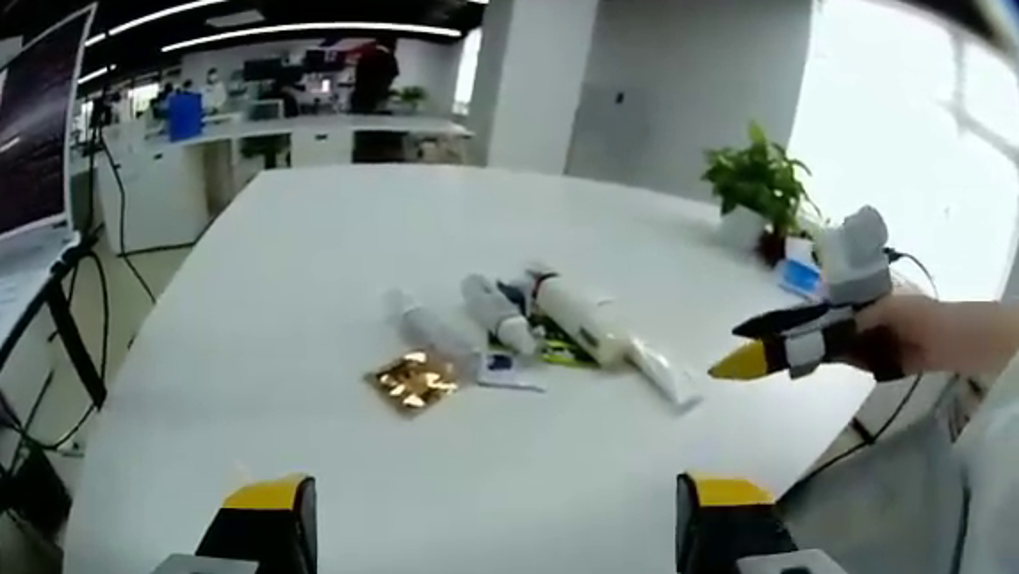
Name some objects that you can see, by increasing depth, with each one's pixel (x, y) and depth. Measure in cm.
gold foil packet: [414, 382], 31.9 cm
white tube: [676, 384], 34.6 cm
white bottle: [419, 323], 35.6 cm
white bottle: [586, 321], 38.1 cm
green packet: [558, 348], 38.9 cm
white bottle: [487, 305], 39.1 cm
blue box: [800, 278], 69.5 cm
green potted plant: [759, 189], 77.3 cm

